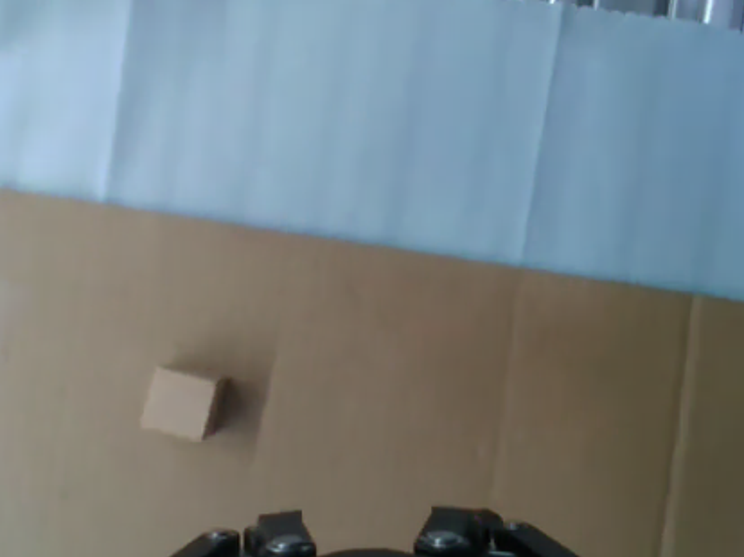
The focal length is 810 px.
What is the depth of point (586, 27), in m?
0.416
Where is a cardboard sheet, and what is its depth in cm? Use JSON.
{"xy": [707, 432], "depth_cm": 40.4}
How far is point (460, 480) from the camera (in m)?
0.407
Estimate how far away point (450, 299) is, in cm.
41.0
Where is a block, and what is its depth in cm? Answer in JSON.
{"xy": [184, 396], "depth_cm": 38.0}
